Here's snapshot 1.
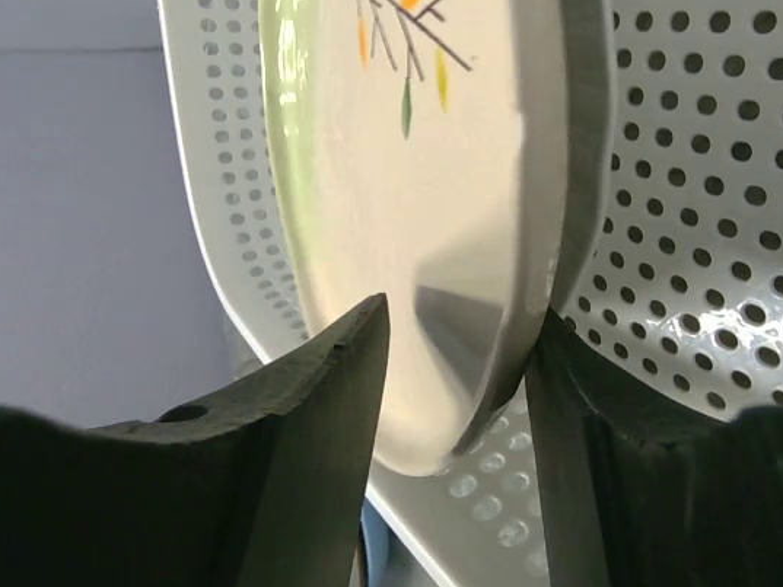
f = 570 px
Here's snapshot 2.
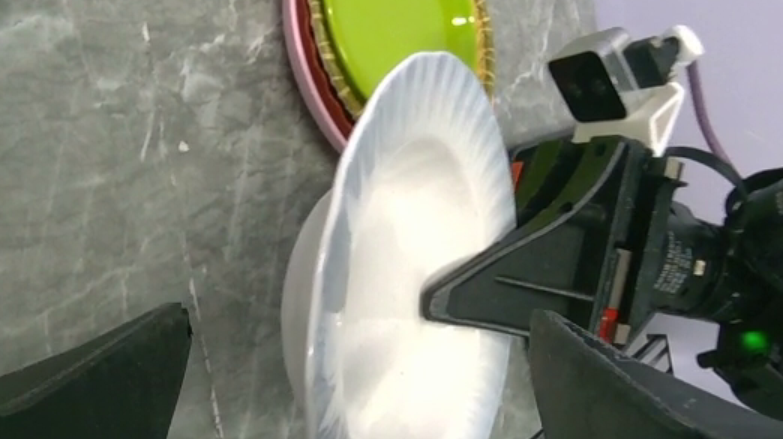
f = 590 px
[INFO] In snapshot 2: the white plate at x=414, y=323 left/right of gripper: right
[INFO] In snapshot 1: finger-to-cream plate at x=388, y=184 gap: 0.04 meters
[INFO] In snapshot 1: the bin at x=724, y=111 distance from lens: 0.15 meters
